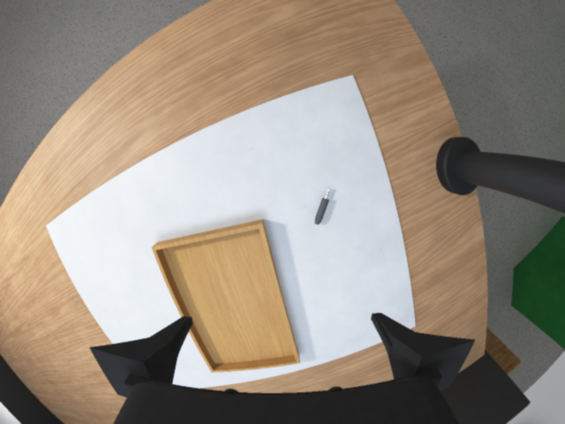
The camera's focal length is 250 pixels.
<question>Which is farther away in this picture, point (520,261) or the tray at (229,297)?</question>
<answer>Point (520,261) is the farther one.</answer>
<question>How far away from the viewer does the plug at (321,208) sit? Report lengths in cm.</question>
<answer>Close to 31.5 cm.</answer>
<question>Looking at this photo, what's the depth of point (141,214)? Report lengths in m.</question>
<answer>0.321 m.</answer>
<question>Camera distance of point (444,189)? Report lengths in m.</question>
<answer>0.324 m, roughly.</answer>
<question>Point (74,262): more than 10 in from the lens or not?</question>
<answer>Yes</answer>
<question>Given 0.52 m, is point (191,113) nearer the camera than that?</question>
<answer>Yes</answer>
